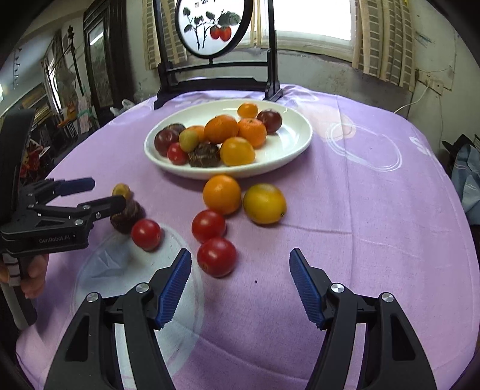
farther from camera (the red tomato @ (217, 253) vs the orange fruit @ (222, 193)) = orange fruit
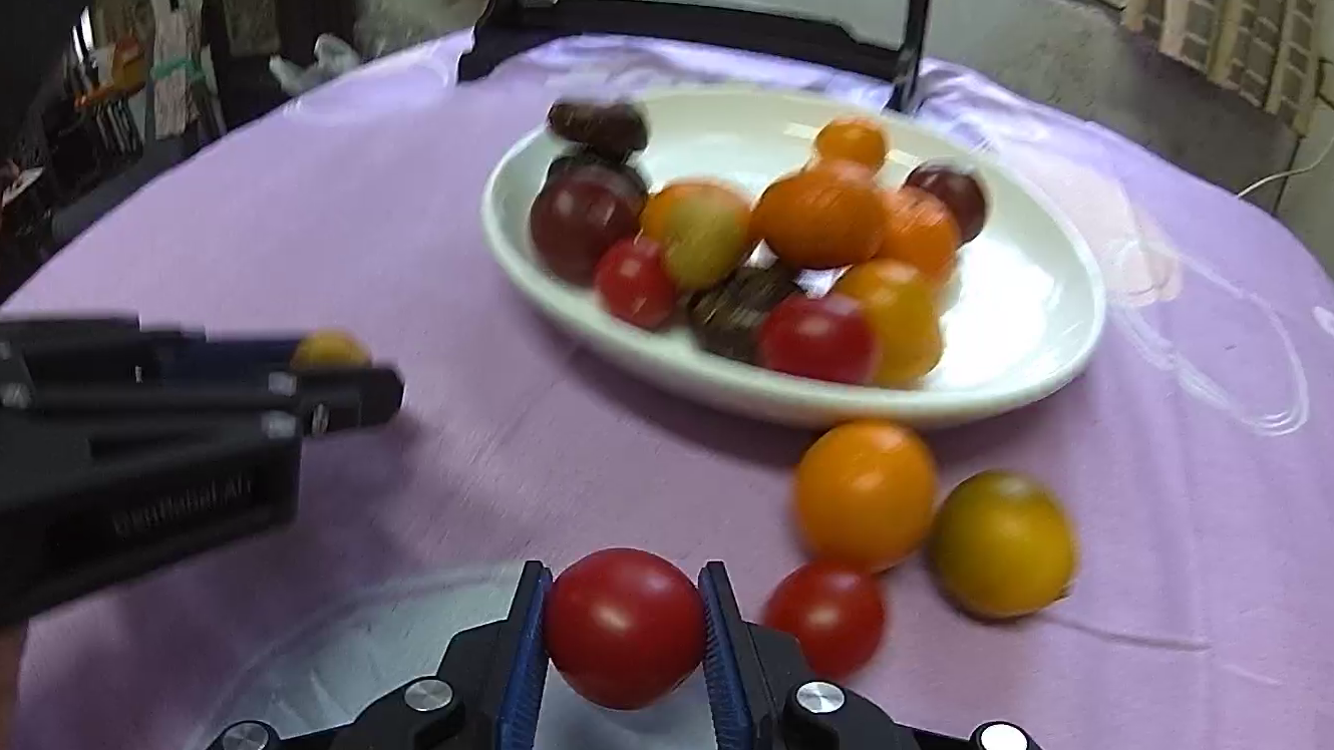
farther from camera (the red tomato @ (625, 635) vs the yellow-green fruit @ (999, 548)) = yellow-green fruit
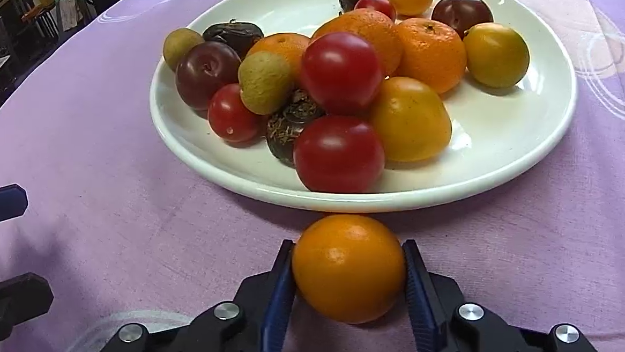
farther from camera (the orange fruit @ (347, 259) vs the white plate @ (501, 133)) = white plate
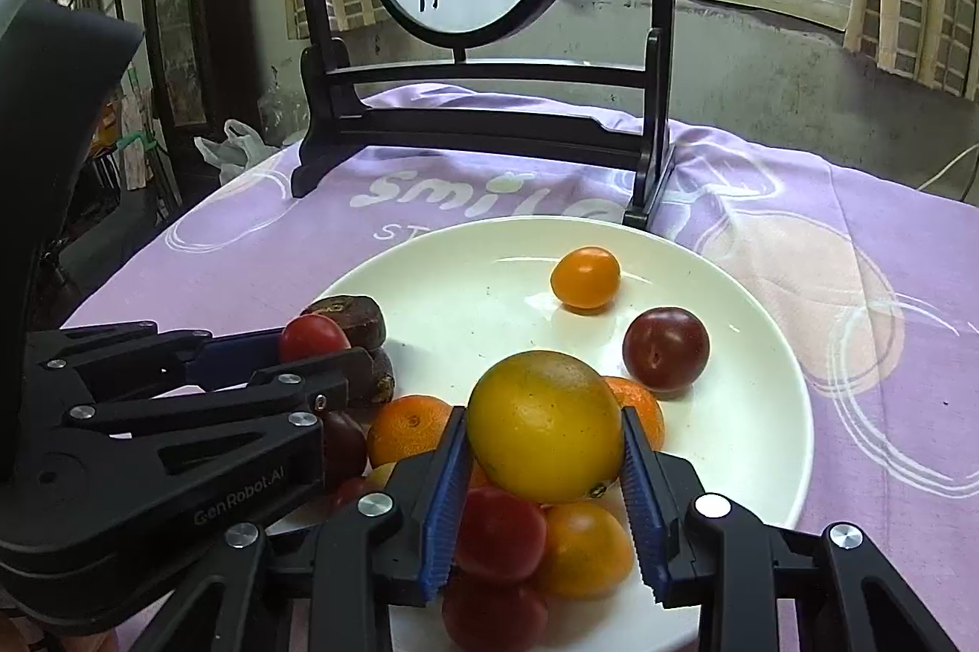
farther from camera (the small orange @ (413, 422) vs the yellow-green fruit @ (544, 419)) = small orange
